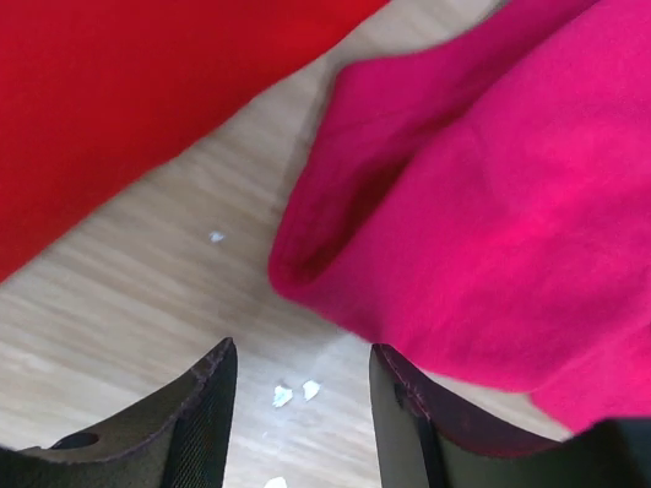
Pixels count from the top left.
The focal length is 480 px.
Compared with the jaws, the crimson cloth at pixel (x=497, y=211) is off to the right.
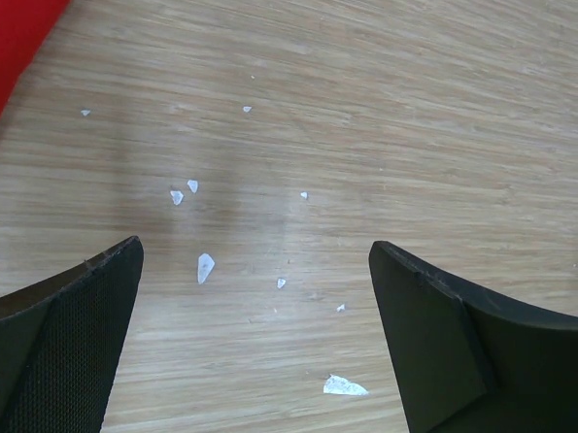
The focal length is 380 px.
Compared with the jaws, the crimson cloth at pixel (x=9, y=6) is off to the left.
